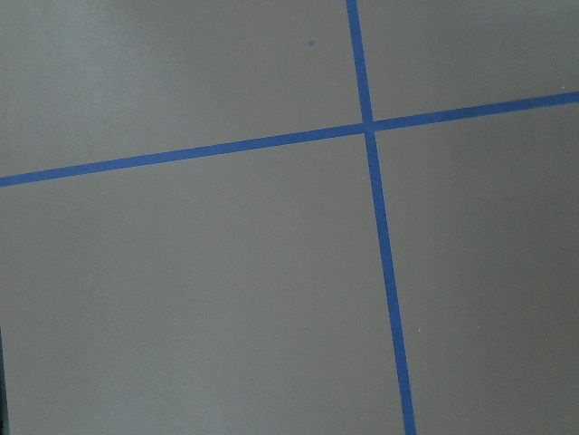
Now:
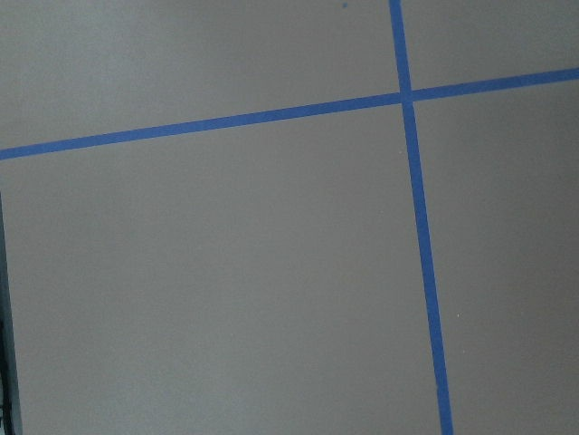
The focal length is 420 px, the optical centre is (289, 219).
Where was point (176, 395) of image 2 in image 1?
[158, 410]
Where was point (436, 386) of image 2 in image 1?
[401, 396]
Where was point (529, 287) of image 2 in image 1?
[485, 302]
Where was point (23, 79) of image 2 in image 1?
[12, 112]
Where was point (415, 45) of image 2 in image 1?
[376, 80]
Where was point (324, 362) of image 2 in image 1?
[297, 375]
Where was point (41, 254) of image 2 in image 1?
[28, 277]
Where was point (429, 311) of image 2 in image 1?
[393, 326]
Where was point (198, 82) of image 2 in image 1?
[177, 114]
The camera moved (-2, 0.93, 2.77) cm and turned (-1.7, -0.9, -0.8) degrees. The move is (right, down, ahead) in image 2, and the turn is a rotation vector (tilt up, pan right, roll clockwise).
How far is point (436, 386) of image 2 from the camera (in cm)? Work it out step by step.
Same point in image 1: (401, 396)
Lens distortion: small
Corrected for the turn = (401, 396) rotated by (1.7, 0.9, 0.8) degrees = (404, 384)
Parallax in x = 404 − 436 = -32 px
Pixels from centre = 404 − 289 = 115 px
Depth = (focal length × move right − pixels from centre × move ahead) ÷ parallax = (420 × (-2) − 115 × 2.77) ÷ (-32) = (-840 − 318.55) ÷ (-32) = -1158.55 ÷ (-32) = 36.2 cm
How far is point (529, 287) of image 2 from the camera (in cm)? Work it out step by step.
Same point in image 1: (485, 302)
Lens distortion: small
Corrected for the turn = (485, 302) rotated by (1.7, 0.9, 0.8) degrees = (491, 292)
Parallax in x = 491 − 529 = -38 px
Pixels from centre = 491 − 289 = 202 px
Depth = (focal length × move right − pixels from centre × move ahead) ÷ parallax = (420 × (-2) − 202 × 2.77) ÷ (-38) = (-840 − 559.54) ÷ (-38) = -1399.54 ÷ (-38) = 36.8 cm
